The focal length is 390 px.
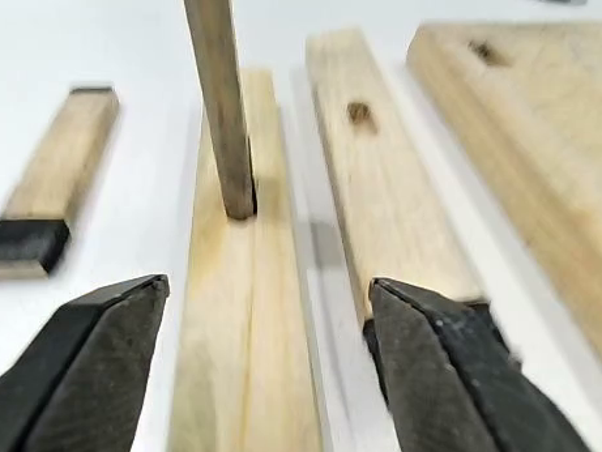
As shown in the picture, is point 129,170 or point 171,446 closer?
point 171,446

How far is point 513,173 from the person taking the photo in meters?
0.17

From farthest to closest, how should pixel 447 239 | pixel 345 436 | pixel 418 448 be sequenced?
pixel 447 239, pixel 345 436, pixel 418 448

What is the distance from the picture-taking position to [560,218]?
14.4 centimetres

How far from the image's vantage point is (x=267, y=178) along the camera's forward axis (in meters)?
0.15

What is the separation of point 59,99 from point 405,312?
23.1 centimetres

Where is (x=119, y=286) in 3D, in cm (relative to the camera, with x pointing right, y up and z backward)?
(-4.0, -1.3, -8.4)

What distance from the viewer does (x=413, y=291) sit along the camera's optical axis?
8.6cm

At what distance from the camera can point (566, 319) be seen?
13.4 cm

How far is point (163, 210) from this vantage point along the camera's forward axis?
16.3cm

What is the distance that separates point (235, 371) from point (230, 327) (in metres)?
0.01

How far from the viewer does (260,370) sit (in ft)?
0.33

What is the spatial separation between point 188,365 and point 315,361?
0.04 metres

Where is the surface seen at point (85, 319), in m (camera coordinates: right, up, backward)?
(-0.038, -0.016, -0.066)

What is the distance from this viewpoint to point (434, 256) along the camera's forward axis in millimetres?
127

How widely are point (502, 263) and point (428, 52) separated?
0.15 metres

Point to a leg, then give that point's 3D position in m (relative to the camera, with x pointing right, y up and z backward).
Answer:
(246, 379), at (-0.014, -0.040, -0.098)

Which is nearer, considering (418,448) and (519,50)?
(418,448)
